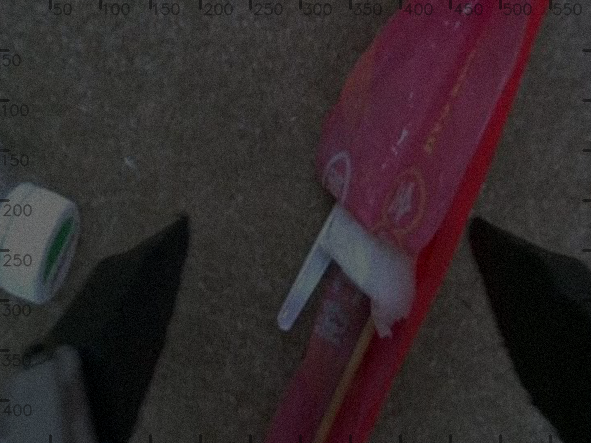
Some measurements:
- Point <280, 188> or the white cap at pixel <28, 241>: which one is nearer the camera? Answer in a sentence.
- The white cap at pixel <28, 241> is closer to the camera.
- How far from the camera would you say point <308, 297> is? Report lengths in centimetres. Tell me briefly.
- Around 17.0 centimetres.
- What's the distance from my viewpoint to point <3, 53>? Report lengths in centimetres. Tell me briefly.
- Close to 17.6 centimetres.
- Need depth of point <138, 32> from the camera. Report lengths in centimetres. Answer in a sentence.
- I'd say 17.5 centimetres.
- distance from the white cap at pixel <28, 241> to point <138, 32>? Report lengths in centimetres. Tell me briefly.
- Roughly 7.9 centimetres.
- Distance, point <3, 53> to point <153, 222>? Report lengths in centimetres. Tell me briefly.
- Best guess: 8.6 centimetres.
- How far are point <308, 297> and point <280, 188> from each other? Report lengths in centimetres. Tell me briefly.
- 3.8 centimetres
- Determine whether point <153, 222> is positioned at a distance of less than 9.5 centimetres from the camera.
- Nope.
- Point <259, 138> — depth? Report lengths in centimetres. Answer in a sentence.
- Its depth is about 17.5 centimetres.
